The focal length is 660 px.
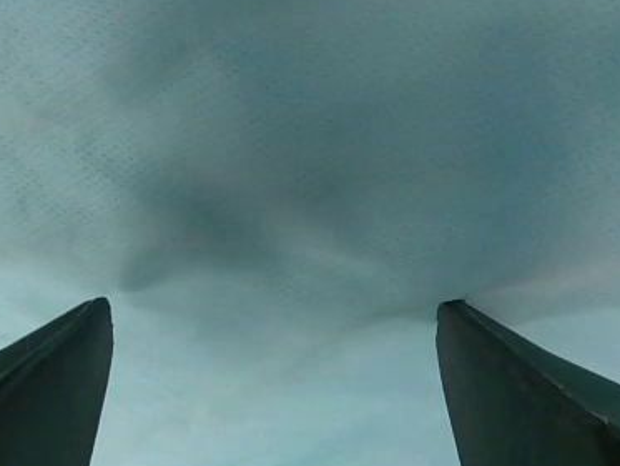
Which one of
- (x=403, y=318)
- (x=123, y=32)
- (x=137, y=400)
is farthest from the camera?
(x=137, y=400)

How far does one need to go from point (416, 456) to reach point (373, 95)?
0.401 ft

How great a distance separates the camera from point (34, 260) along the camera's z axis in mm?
150

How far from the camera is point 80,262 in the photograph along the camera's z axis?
149 mm

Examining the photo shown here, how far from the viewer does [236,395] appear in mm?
180

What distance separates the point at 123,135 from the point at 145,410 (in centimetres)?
9.4

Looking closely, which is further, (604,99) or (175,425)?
(175,425)

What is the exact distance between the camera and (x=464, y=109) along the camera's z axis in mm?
118

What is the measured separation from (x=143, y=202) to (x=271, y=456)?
0.334ft

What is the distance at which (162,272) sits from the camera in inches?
5.86

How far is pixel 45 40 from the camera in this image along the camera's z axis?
115 millimetres

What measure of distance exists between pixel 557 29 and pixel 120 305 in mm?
113

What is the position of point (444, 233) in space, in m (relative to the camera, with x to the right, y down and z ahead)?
(0.028, 0.000, 0.137)

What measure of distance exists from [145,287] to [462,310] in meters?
0.072

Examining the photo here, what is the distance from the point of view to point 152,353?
0.170 m

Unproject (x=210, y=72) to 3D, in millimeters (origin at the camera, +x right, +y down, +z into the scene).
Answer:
(-18, -28, 116)

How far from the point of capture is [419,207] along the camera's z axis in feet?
0.435

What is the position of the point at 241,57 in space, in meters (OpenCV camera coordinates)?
(-0.012, -0.031, 0.114)

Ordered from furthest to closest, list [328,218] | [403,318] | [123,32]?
1. [403,318]
2. [328,218]
3. [123,32]

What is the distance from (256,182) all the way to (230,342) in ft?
0.170

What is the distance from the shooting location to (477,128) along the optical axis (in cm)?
12.1

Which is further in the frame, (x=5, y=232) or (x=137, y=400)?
(x=137, y=400)

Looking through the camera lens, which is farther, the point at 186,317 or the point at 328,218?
the point at 186,317
